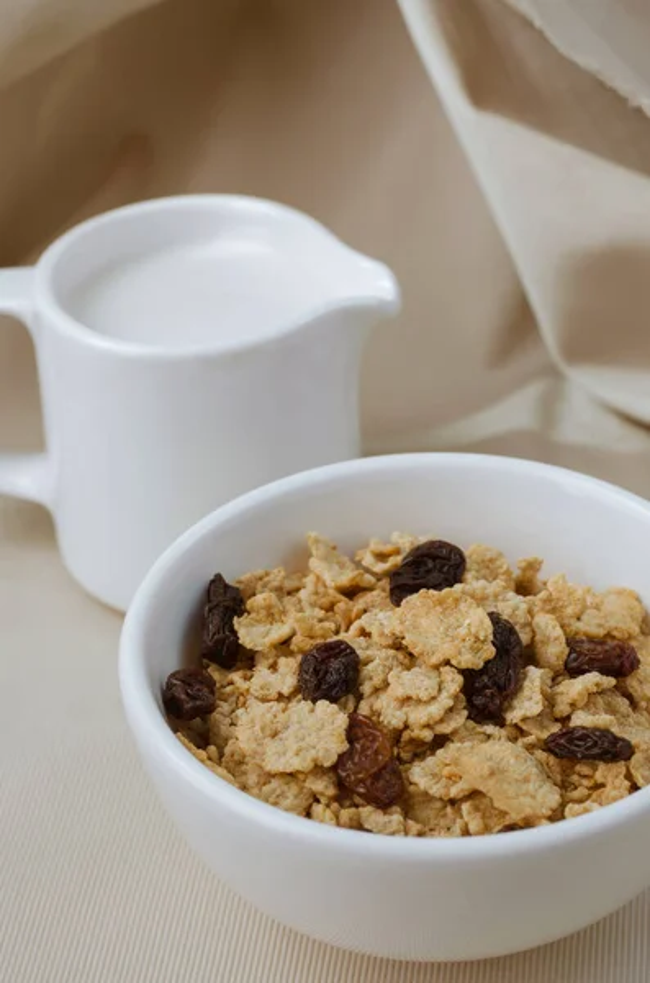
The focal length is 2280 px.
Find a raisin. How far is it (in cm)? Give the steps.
Position in the image: (495, 675)
Opposite edges: (480, 723), (511, 625)
Apparent size = sqrt((511 - 480)**2 + (723 - 625)**2) = 103 px
True size ~ 1.8 cm
Distance = focal length * true size / apparent size = 2280 * 1.8 / 103 = 39.8 cm
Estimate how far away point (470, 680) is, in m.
0.399
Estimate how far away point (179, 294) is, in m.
0.497
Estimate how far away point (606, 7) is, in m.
0.515
